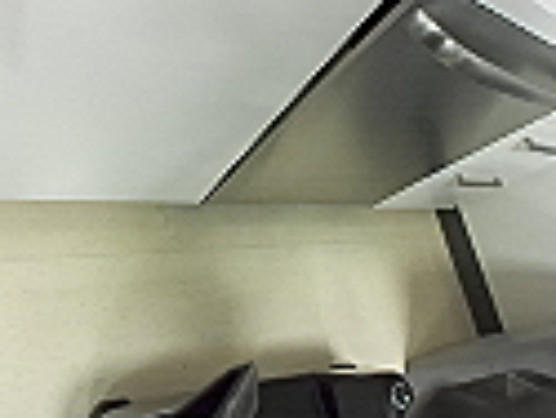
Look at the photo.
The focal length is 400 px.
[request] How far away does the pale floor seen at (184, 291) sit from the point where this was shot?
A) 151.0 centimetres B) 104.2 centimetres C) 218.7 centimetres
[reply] B)
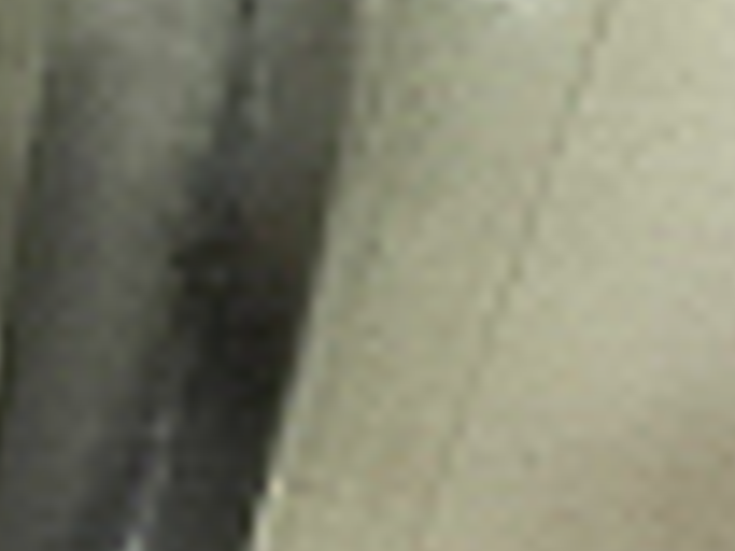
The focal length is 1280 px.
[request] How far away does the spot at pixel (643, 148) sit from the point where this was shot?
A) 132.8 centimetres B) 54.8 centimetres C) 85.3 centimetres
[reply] C)
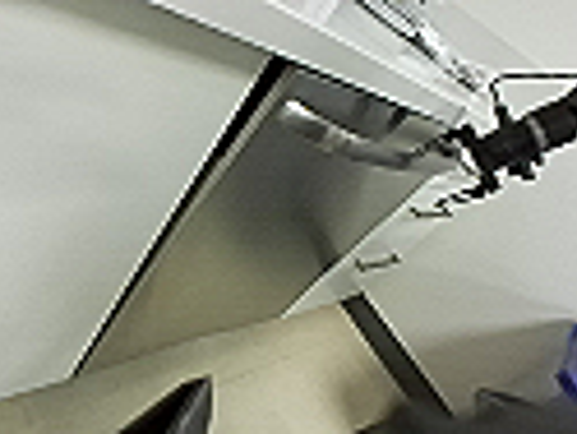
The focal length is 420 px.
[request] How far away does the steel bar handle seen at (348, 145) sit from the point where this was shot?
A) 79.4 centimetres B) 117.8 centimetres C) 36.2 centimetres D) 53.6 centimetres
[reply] D)
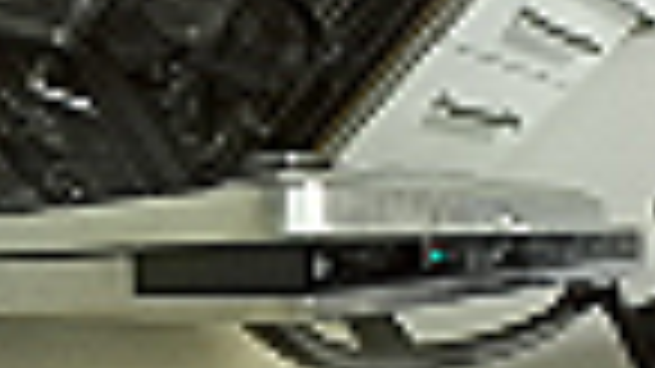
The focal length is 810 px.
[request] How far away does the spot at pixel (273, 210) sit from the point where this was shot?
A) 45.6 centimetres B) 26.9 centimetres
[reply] A)
